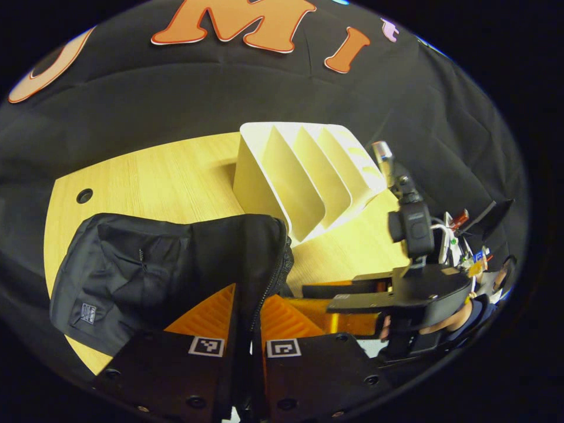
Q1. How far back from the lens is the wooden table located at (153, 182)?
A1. 39.2 cm

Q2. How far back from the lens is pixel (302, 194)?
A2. 36.8 cm

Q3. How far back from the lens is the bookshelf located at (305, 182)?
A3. 34.9 cm

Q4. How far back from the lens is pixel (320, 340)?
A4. 6.7 cm

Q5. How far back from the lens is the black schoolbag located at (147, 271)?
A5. 22.5 cm

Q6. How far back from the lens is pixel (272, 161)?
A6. 41.4 cm

